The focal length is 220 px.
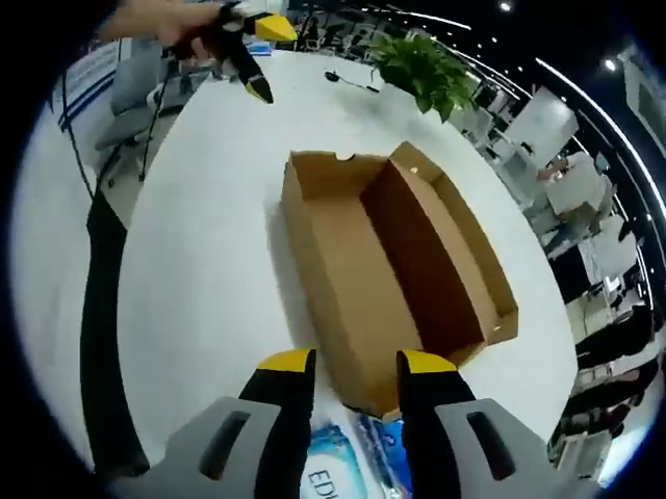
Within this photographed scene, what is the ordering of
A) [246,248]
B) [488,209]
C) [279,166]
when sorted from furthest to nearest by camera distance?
[488,209] > [279,166] > [246,248]

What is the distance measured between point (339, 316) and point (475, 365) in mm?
284

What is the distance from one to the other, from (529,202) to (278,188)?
227.4cm

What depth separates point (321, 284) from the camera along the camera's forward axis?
0.20m

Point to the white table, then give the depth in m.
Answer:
(198,260), 0.221 m

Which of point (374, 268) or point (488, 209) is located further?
point (488, 209)

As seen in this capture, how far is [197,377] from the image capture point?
0.517 feet

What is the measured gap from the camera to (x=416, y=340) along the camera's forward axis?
0.892 ft

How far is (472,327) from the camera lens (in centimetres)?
21.5

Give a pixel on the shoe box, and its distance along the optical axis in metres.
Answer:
(390, 264), 0.322 metres

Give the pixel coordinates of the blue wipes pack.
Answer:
(335,474)

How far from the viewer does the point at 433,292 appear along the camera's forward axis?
26.2cm

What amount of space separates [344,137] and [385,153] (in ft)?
0.36

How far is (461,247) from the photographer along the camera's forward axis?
1.153 ft

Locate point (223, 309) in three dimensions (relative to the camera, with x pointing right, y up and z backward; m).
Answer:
(-0.138, -0.061, -0.208)

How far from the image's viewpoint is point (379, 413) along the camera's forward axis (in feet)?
0.44

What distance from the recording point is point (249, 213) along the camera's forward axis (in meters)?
0.28

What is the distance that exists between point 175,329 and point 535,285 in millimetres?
867

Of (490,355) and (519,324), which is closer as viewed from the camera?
(490,355)

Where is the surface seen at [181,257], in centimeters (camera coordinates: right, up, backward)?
(-20.6, -0.5, -21.3)
